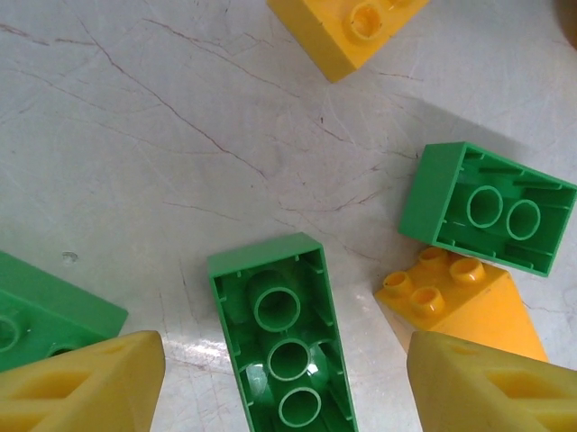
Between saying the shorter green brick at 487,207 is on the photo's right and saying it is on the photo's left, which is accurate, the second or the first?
the first
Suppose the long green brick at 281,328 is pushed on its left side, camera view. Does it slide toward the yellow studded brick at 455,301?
yes
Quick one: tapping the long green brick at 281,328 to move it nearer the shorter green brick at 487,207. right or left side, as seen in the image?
left
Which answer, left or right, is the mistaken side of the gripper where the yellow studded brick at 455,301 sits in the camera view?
left
